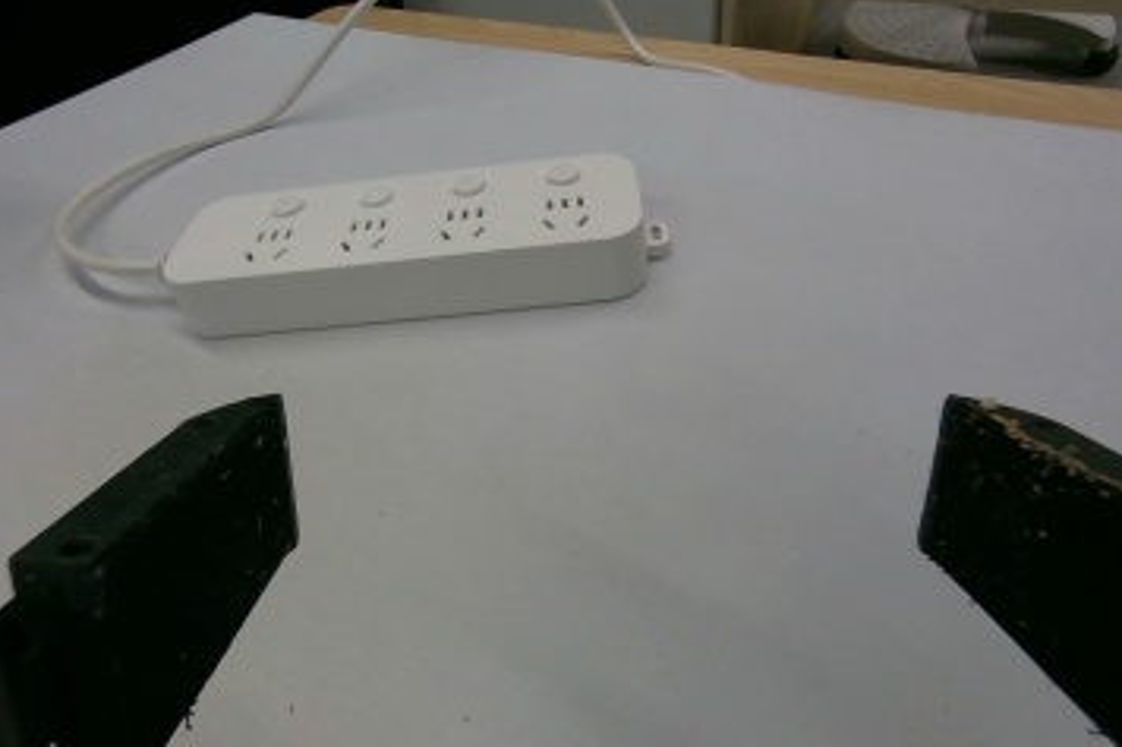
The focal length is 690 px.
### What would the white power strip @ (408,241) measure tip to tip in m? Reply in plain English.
I make the white power strip @ (408,241) about 0.199 metres.

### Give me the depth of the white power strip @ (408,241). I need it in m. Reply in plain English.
Maybe 0.279 metres.

